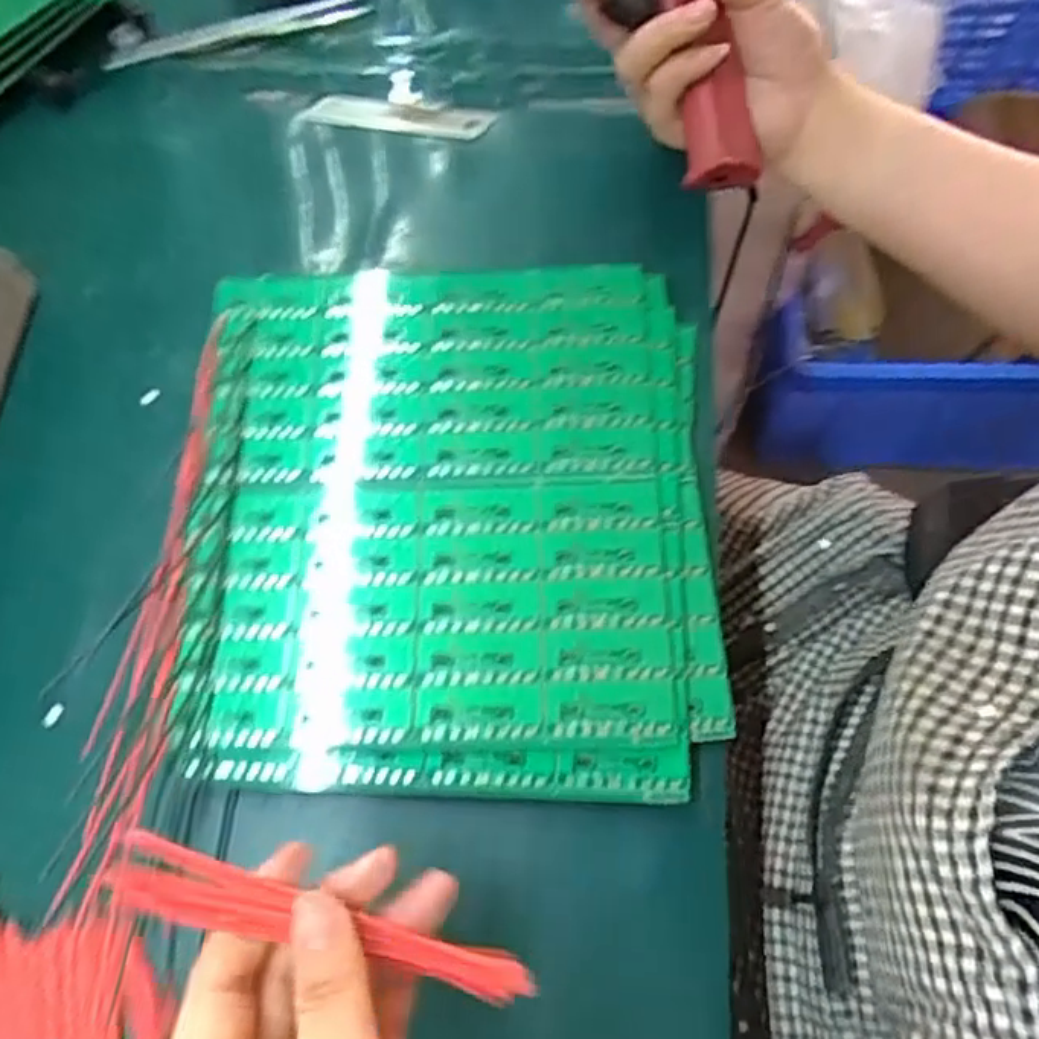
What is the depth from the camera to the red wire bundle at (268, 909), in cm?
23.6
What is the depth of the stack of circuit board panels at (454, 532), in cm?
36.0
